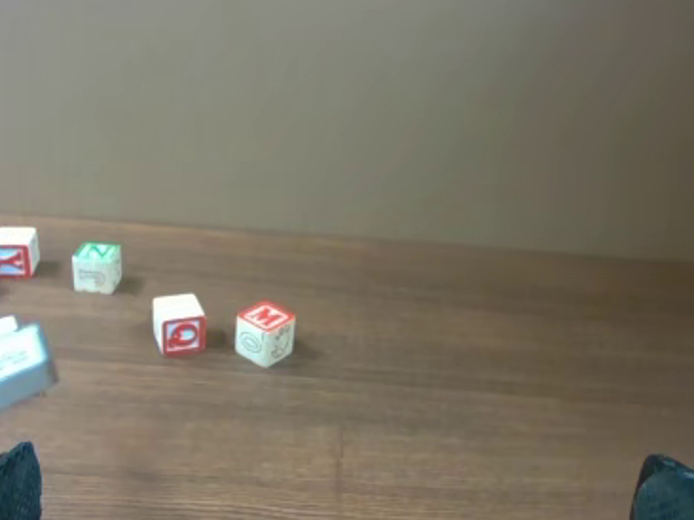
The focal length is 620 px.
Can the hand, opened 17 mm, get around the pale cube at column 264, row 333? no
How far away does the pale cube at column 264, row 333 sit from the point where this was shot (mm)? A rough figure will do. roughly 417 mm
